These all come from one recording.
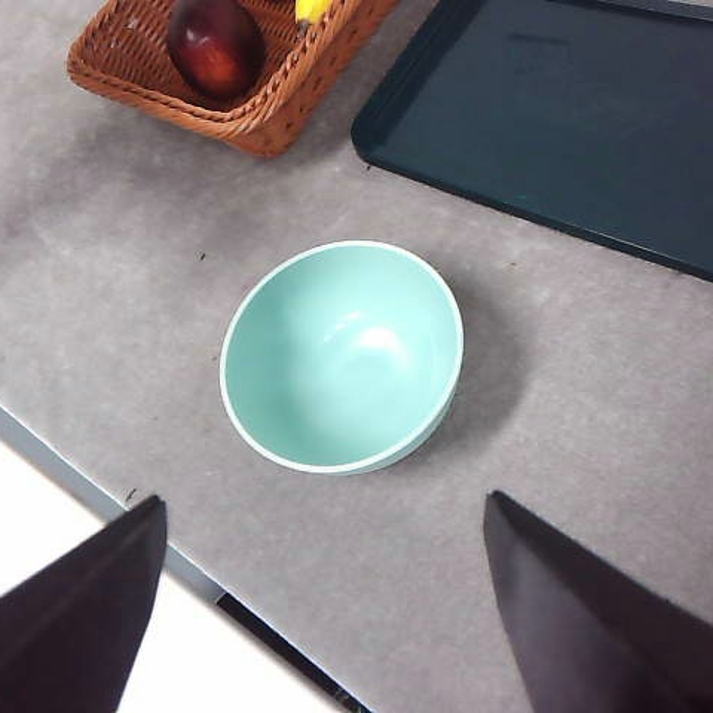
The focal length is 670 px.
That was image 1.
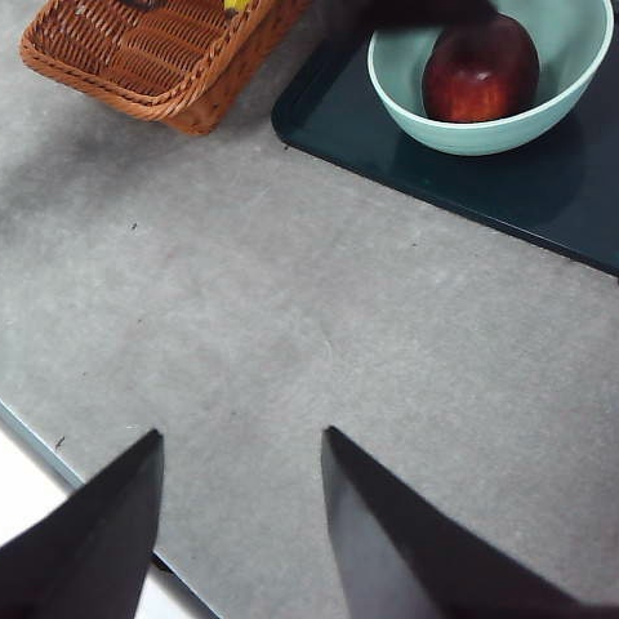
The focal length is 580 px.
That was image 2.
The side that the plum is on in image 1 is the left.
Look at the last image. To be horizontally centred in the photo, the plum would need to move left.
